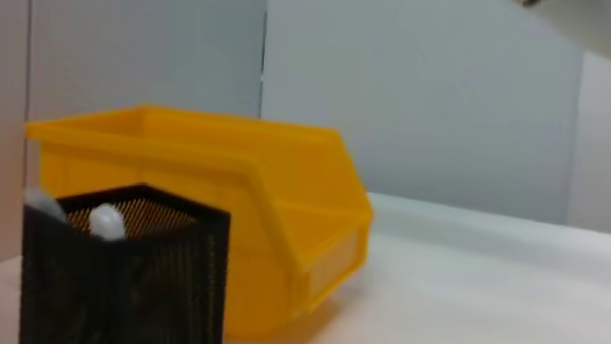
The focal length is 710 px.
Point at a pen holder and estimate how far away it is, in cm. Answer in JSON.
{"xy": [135, 302], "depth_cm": 30.7}
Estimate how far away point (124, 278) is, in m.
0.301
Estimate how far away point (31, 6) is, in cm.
56.7
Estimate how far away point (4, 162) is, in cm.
55.8
